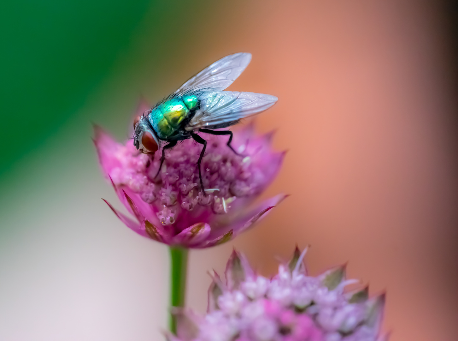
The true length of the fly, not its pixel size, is 1 centimeter.
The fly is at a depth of 4 centimeters.
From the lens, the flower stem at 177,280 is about 4 centimeters away.
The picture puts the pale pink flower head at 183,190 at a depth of 4 centimeters.
